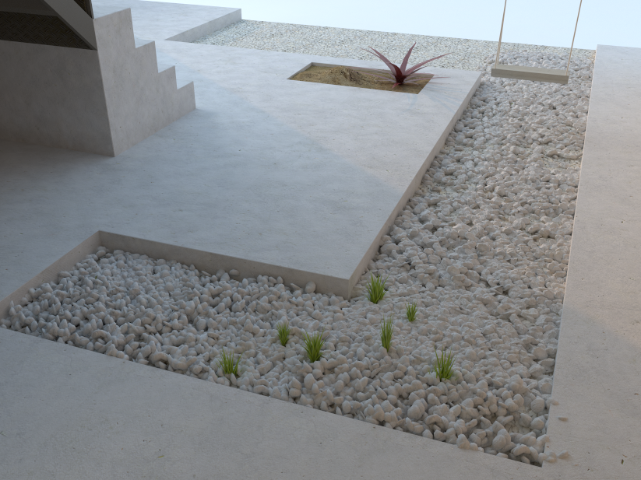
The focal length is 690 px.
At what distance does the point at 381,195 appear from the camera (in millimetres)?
3490

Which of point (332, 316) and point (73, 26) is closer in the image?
point (332, 316)

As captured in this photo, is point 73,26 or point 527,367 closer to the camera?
point 527,367

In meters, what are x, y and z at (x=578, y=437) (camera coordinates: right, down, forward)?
(0.79, 0.61, 2.08)

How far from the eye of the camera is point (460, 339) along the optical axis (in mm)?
2547

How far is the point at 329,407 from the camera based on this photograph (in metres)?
2.24

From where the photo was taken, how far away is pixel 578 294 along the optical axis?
2.80 metres

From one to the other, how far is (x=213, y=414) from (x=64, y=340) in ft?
2.39

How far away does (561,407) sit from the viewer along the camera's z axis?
7.22 ft

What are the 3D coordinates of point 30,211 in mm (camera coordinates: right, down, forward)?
(-1379, -132, 3288)

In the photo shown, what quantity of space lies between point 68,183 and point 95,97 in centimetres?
52

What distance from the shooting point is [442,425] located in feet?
7.01

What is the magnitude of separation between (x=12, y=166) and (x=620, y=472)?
331 cm

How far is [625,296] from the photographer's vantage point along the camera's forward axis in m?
2.80

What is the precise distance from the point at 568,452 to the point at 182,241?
5.93 feet

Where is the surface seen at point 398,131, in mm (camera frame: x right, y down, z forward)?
(480, -664, 4321)

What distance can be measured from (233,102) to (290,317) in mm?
2514

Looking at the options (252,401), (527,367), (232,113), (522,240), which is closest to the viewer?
(252,401)

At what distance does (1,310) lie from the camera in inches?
103

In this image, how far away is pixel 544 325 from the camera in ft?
8.64

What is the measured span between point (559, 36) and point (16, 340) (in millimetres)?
9527

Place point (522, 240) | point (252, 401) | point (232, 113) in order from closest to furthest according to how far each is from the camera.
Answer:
point (252, 401)
point (522, 240)
point (232, 113)

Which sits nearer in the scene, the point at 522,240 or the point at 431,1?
the point at 522,240
